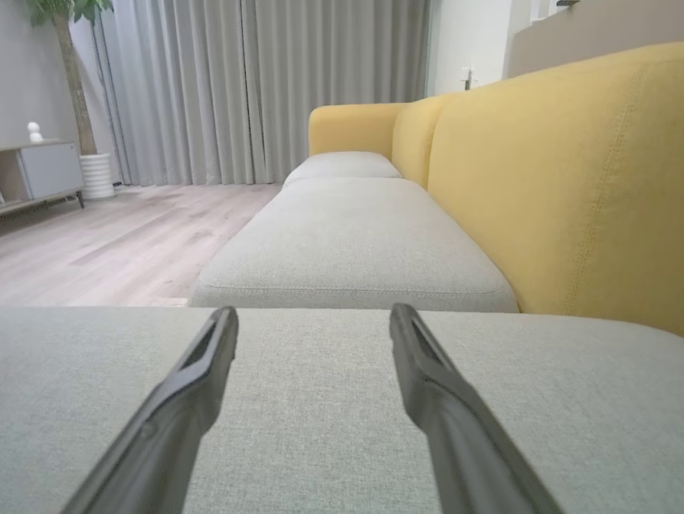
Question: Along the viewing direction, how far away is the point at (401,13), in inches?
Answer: 126.9in

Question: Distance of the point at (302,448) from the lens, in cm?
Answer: 23.5cm

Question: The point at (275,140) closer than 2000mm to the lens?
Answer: nope

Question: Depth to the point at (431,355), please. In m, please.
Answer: 0.088m

